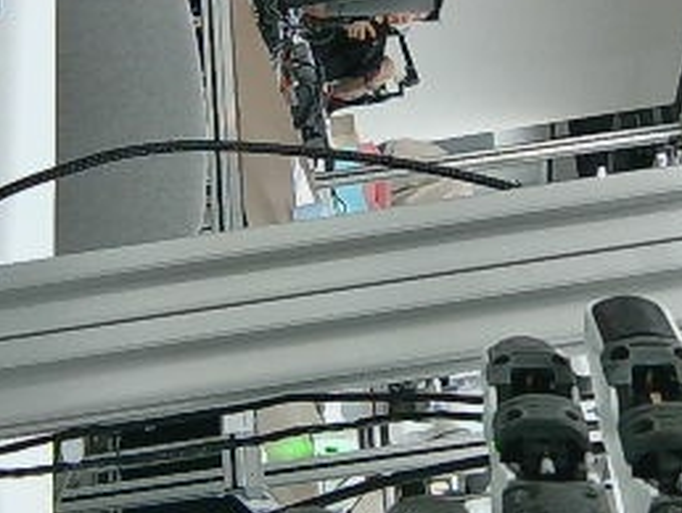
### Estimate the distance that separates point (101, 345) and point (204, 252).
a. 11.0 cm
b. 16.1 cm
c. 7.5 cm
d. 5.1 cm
d

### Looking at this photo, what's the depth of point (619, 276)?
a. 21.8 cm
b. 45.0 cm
b

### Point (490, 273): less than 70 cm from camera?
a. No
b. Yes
b

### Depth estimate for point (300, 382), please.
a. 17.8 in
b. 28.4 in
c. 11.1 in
a

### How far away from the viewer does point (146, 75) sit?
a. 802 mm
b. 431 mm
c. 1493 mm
c

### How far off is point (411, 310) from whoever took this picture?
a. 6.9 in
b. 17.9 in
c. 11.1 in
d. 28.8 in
b

